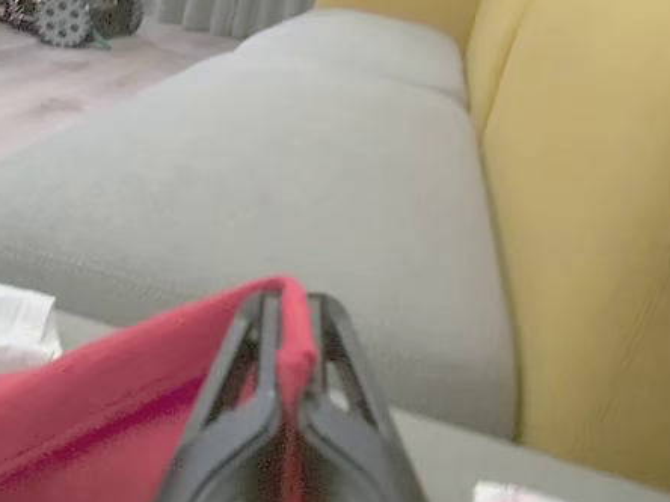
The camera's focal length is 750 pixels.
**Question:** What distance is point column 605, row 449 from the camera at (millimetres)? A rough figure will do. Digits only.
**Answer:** 560

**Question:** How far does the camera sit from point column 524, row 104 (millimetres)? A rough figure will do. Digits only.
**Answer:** 1124

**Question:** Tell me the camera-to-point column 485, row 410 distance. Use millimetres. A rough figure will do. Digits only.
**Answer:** 624

